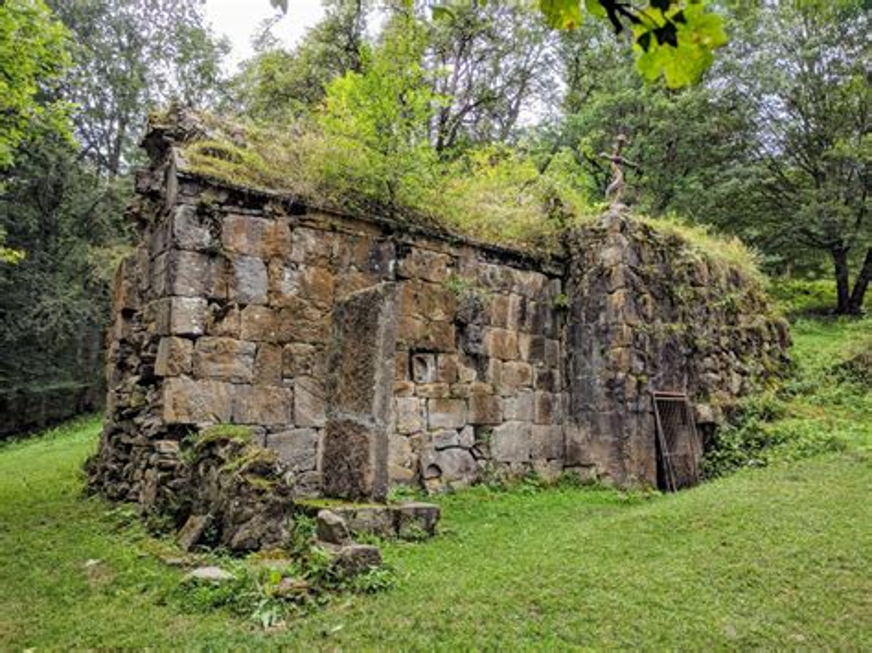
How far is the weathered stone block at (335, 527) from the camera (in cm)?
531.4
